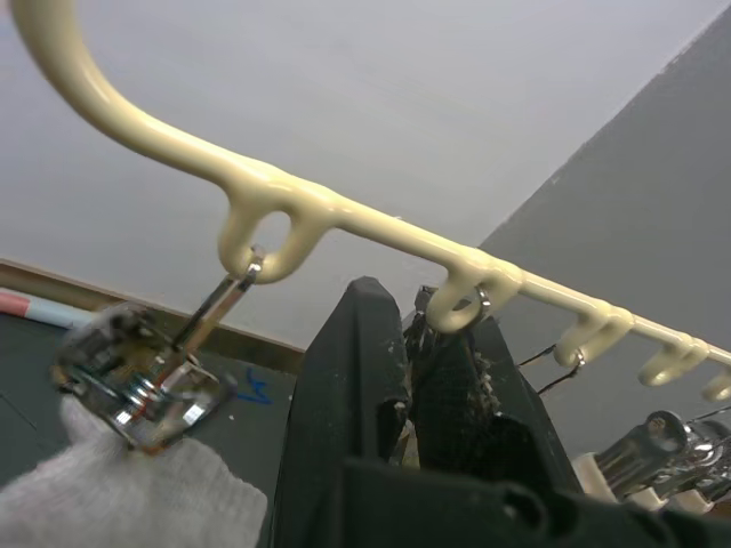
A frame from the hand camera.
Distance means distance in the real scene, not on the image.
d(the spot at (x=207, y=167), the spot at (x=348, y=510))	5.4 cm
d(the spot at (x=585, y=177), the spot at (x=382, y=292))	93.1 cm
d(the spot at (x=434, y=457), the spot at (x=493, y=277))	3.3 cm
nearer the camera, the spot at (x=348, y=510) or the spot at (x=382, y=292)	The spot at (x=348, y=510)
the spot at (x=585, y=177) vs the spot at (x=434, y=457) closest	The spot at (x=434, y=457)
the spot at (x=700, y=27) minus the spot at (x=493, y=277) depth	73.5 cm
